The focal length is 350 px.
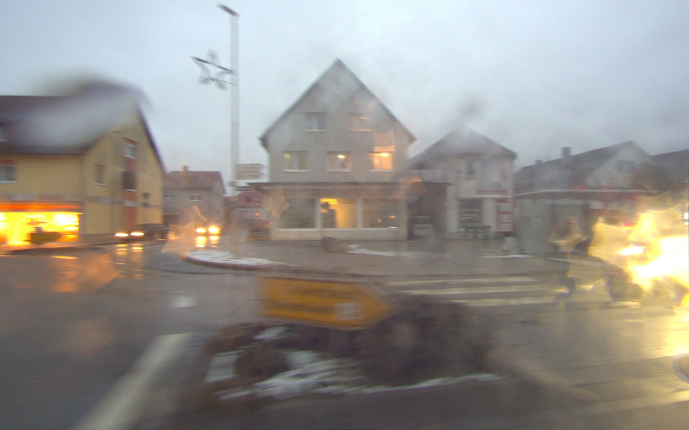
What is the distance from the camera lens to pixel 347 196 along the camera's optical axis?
25680mm

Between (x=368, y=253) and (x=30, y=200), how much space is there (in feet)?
85.1

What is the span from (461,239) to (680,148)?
117 feet

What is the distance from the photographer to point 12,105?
28.8 metres

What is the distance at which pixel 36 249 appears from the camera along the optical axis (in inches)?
635

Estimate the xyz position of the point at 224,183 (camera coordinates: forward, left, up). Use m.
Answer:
(12.07, 4.19, 1.12)

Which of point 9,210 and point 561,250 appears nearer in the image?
point 561,250

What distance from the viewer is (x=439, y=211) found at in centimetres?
2765

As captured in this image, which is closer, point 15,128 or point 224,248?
point 224,248

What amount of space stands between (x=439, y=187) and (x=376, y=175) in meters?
5.32

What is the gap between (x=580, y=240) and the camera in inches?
541

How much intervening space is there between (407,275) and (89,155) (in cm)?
2684

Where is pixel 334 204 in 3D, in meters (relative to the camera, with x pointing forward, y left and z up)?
(25.61, 0.93, 0.92)

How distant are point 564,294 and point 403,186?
19.4m

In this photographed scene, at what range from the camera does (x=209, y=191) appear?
179ft

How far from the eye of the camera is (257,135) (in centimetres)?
1190

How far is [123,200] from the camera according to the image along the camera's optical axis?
30039 mm

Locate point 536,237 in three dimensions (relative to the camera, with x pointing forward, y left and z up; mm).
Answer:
(14251, -7648, -762)

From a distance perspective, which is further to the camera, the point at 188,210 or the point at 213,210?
the point at 213,210

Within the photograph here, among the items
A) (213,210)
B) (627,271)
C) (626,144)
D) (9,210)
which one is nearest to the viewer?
(627,271)

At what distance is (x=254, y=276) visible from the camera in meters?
8.81

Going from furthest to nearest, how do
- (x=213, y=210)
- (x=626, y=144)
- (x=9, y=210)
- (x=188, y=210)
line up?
(x=213, y=210) → (x=188, y=210) → (x=626, y=144) → (x=9, y=210)

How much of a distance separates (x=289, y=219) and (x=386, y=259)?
15.1m
